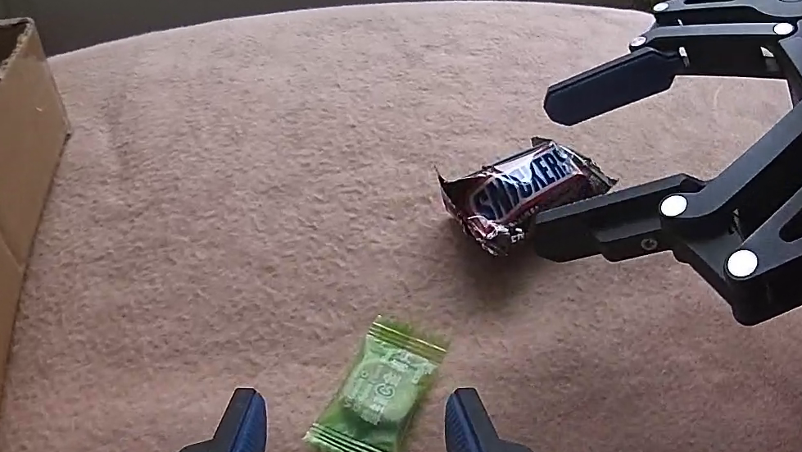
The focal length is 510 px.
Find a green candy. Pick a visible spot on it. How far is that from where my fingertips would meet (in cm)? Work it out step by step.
Where the fingertips would meet: pixel (354, 403), depth ≈ 13.1 cm
Green candy: pixel (378, 399), depth ≈ 13.4 cm
Ahead = object depth − fingertip depth = 13.4 − 13.1 = 0.3 cm
Right of the fingertips ≈ 0.7 cm
Down from the fingertips ≈ 0.0 cm
Straight-line distance = √(ahead² + right² + down²) = √(0.3² + 0.7² + 0.0²) = 0.8 cm
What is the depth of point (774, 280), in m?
0.07
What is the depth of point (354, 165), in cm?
20.2
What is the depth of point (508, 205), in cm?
17.0
